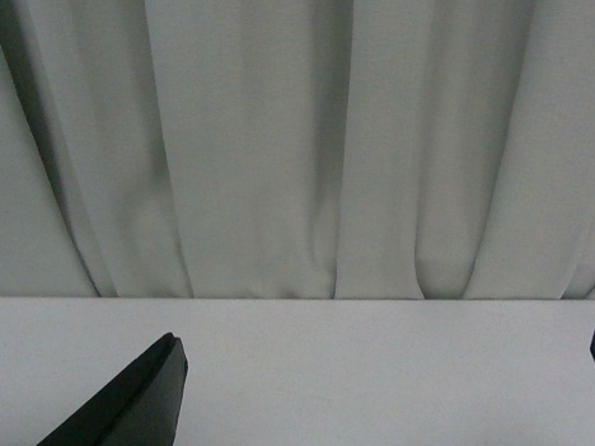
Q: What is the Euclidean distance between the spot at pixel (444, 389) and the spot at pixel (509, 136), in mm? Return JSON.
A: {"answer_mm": 207}
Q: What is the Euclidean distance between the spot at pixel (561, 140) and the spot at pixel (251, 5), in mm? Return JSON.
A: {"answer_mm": 242}
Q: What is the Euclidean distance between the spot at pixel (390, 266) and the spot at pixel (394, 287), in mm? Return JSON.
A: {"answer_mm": 30}
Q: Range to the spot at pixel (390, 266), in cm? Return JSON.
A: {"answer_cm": 46.5}
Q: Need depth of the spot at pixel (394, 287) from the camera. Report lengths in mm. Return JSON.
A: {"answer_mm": 483}
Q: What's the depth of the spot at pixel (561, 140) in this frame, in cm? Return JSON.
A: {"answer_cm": 36.1}
